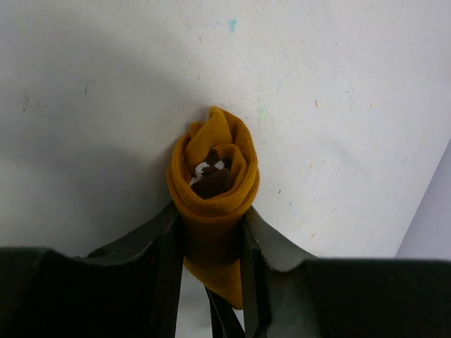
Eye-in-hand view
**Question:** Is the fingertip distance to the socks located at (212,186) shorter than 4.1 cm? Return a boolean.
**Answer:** True

